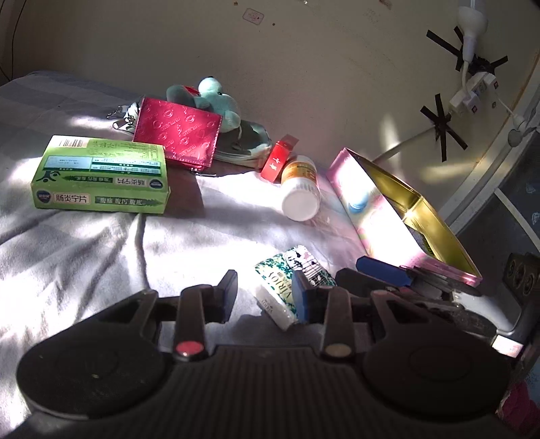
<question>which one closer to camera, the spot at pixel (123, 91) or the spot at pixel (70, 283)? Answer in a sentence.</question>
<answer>From the camera's viewpoint, the closer of the spot at pixel (123, 91) and the spot at pixel (70, 283) is the spot at pixel (70, 283).</answer>
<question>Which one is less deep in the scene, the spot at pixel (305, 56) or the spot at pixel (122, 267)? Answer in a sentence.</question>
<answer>Checking the spot at pixel (305, 56) against the spot at pixel (122, 267), the one with less depth is the spot at pixel (122, 267).</answer>
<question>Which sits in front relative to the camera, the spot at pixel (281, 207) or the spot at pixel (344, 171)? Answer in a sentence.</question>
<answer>Checking the spot at pixel (281, 207) against the spot at pixel (344, 171), the one with less depth is the spot at pixel (281, 207).</answer>
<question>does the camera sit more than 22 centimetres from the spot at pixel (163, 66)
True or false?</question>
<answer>True.</answer>
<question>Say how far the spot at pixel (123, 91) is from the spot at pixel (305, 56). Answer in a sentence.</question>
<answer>A straight line from the spot at pixel (123, 91) to the spot at pixel (305, 56) would be 35.1 centimetres long.</answer>
